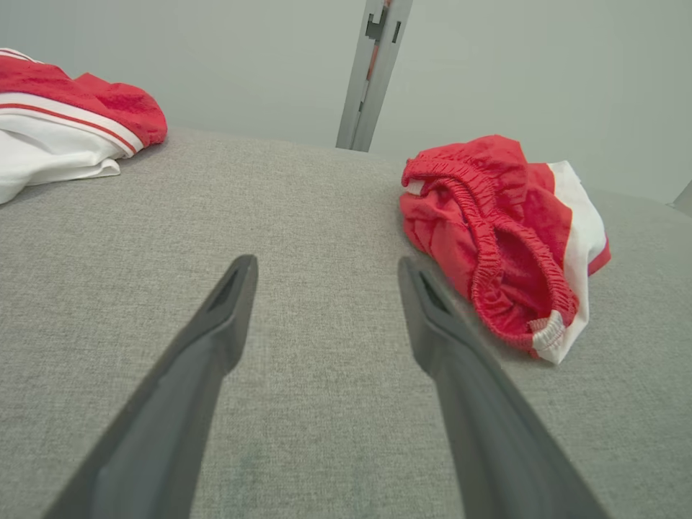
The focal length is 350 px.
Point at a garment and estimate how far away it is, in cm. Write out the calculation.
Position in the image: (500, 215)
Edges: (440, 147), (588, 312)
Apparent span = √((588 - 440)² + (312 - 147)²) = 222 px
Actual span ≈ 15.7 cm
Depth = focal length · actual span / apparent span = 350 · 15.7 / 222 = 24.8 cm
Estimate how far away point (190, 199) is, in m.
0.28
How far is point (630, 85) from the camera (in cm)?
73.5
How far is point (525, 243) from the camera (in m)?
0.23
